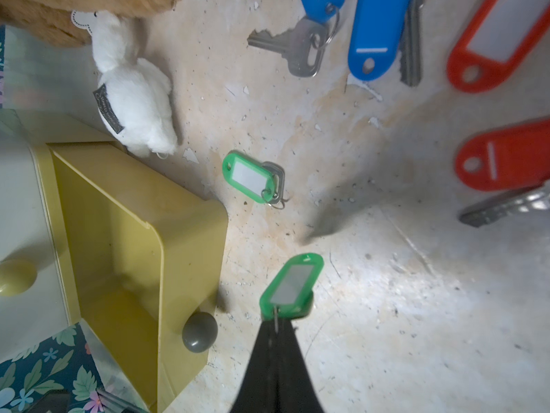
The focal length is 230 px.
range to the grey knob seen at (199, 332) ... 185 mm.
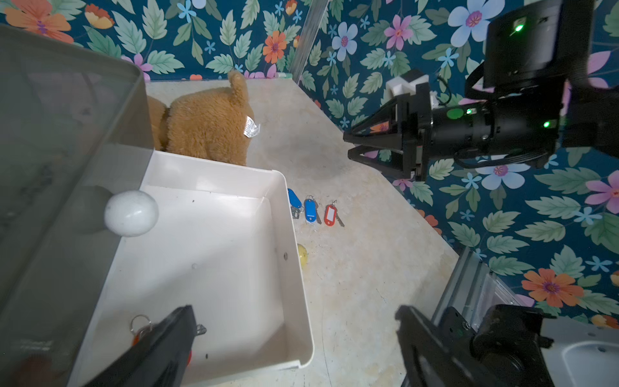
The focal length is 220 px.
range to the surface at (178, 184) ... 263 mm.
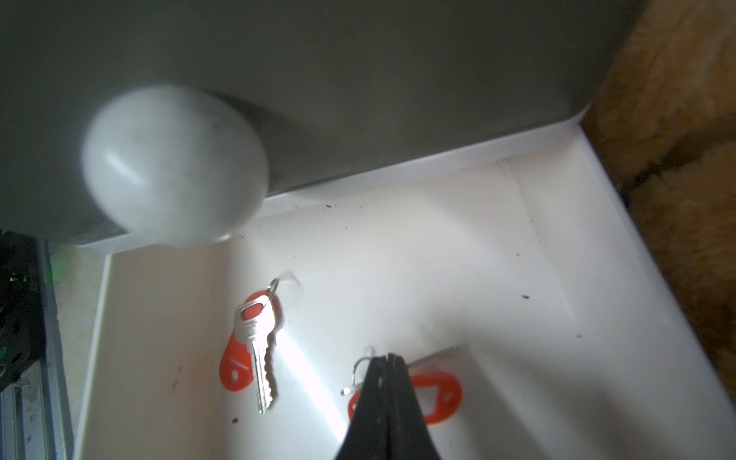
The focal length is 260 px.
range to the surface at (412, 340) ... 126 mm.
